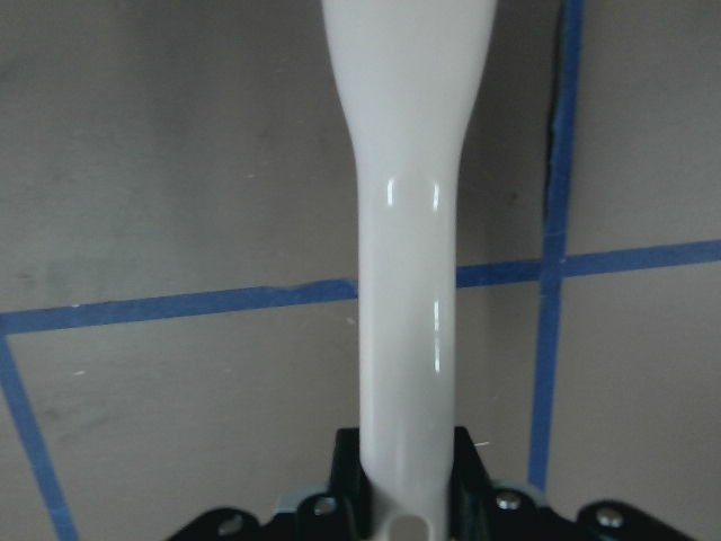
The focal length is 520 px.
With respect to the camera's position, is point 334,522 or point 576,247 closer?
point 334,522

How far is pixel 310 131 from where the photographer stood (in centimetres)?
19.7

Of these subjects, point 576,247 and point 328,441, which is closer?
point 576,247

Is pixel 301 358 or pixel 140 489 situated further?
pixel 140 489

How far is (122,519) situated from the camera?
261 mm

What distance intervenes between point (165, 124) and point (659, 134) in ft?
0.624

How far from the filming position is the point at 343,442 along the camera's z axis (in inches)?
5.75

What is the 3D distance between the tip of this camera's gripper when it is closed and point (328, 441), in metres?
0.099

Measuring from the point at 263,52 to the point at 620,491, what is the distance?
0.275 metres

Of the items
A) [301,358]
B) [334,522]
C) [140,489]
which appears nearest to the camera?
[334,522]

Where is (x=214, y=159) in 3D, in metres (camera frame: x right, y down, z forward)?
(-0.058, -0.041, 0.199)

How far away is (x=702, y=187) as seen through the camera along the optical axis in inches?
8.43

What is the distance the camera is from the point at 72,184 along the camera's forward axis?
199mm

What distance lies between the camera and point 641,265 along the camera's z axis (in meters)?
0.226

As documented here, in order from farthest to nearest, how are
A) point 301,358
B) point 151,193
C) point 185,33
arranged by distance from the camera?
point 301,358, point 151,193, point 185,33

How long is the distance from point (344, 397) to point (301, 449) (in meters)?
0.036

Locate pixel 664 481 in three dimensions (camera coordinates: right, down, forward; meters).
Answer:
(0.157, 0.114, 0.274)

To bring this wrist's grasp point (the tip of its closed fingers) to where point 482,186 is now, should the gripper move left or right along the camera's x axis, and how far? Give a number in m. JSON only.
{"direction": "right", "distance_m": 0.035}

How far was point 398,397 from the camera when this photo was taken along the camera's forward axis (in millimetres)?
129

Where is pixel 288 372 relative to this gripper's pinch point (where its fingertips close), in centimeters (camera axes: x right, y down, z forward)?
(-4.6, -1.2, 7.6)

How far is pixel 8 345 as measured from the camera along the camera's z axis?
222 mm

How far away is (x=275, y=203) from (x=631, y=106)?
0.467 ft

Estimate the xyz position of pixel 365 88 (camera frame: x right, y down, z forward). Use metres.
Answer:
(0.000, -0.042, 0.124)

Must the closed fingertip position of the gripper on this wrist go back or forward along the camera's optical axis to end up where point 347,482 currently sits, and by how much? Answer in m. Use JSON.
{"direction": "back", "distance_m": 0.034}

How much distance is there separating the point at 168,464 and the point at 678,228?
256 millimetres

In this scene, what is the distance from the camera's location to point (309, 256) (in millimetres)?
216
